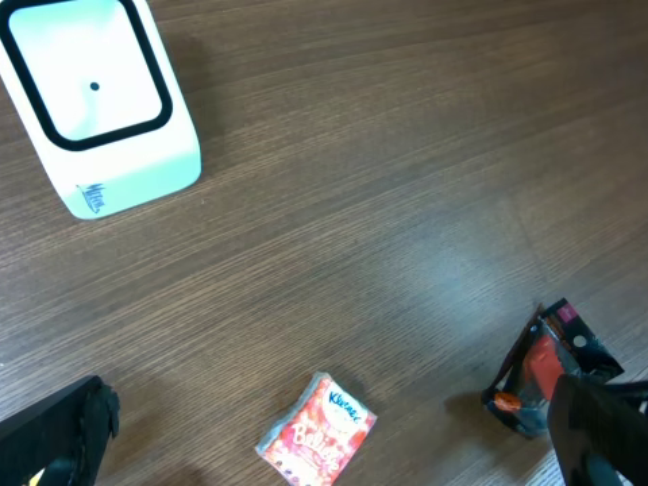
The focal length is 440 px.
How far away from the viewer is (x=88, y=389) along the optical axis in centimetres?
8.8

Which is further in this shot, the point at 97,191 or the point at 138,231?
the point at 138,231

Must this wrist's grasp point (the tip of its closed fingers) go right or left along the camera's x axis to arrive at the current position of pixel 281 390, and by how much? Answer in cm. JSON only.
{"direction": "left", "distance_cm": 3.2}

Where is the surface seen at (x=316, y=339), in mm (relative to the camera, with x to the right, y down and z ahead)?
(-6, 75, 339)

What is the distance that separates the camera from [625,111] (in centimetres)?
49.9

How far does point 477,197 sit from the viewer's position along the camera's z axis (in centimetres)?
41.1

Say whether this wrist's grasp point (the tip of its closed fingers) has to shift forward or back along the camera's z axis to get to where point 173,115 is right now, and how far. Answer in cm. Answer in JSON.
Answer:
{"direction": "forward", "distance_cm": 17.9}

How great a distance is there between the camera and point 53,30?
9.60 inches

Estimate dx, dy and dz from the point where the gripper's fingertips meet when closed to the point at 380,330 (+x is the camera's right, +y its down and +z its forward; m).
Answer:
(0.045, 0.037, 0.260)

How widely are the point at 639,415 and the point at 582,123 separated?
0.490 m

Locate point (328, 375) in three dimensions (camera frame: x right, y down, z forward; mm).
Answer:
(3, 93, 306)

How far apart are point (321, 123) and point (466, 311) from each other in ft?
0.678

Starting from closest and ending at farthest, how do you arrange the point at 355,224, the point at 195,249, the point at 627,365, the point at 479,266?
the point at 195,249, the point at 355,224, the point at 479,266, the point at 627,365

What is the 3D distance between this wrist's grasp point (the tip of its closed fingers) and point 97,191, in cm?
23.7

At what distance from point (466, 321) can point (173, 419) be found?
0.247 metres

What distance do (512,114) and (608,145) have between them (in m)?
0.129

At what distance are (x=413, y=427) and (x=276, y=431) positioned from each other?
0.119 meters

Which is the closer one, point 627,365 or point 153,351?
point 153,351

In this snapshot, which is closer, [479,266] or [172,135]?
[172,135]

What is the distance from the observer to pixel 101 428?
0.303ft

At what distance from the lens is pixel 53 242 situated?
0.983ft

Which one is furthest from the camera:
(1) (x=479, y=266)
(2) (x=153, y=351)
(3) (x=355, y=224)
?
(1) (x=479, y=266)

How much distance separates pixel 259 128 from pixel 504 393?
0.969ft

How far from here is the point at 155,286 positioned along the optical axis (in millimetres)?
313

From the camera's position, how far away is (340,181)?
0.372 m

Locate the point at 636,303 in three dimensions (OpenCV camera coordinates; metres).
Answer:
(0.324, 0.062, 0.444)

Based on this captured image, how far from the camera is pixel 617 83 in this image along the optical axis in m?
0.505
